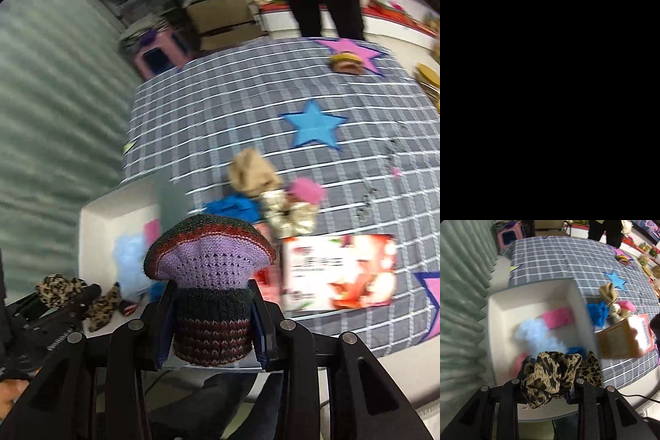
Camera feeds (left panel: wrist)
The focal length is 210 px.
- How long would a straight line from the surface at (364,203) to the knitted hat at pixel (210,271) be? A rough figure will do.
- 30 cm
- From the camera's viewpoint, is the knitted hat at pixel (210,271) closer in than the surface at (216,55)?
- Yep
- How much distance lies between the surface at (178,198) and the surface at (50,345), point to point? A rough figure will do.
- 27 cm
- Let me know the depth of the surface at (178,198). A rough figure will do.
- 33 cm
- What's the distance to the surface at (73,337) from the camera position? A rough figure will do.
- 6 cm
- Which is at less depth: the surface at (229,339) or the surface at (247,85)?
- The surface at (229,339)
